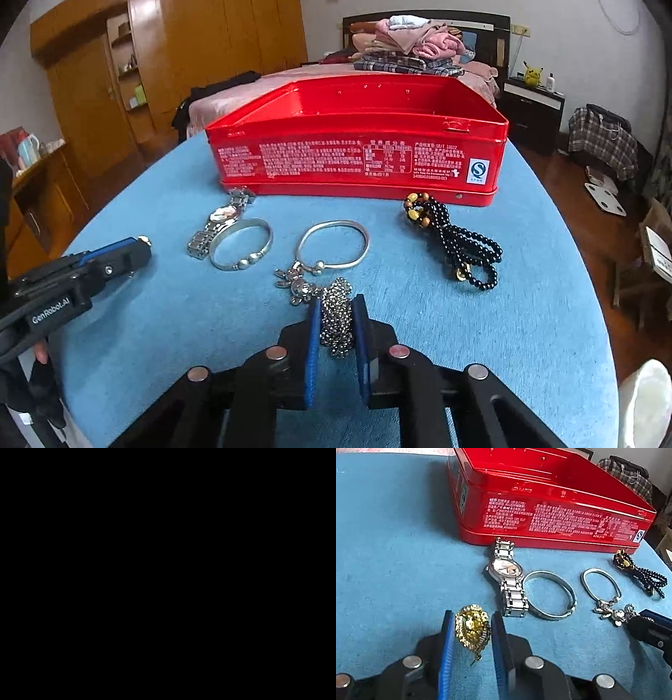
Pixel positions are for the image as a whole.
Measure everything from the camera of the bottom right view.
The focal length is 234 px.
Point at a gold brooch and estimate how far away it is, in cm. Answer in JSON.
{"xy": [472, 627], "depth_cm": 11.6}
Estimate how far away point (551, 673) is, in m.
0.069
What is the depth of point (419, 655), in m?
0.083
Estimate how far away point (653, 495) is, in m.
1.689
